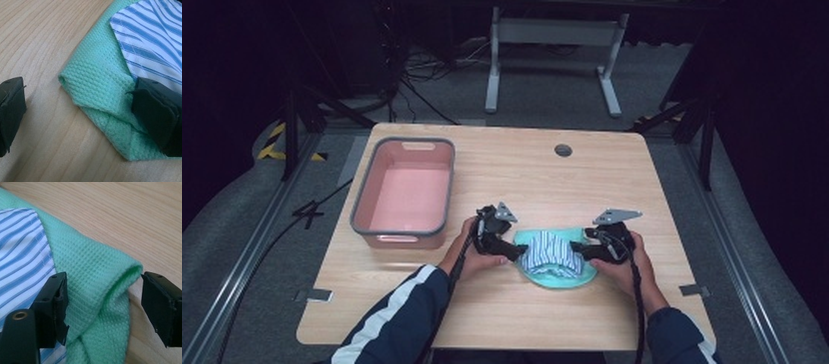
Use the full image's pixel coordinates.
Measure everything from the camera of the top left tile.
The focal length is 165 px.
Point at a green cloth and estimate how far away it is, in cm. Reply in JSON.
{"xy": [96, 98], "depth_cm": 8.9}
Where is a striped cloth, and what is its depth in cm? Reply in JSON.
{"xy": [180, 45], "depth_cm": 11.8}
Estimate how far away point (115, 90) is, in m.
0.091
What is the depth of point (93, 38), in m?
0.104
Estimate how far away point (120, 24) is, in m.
0.107
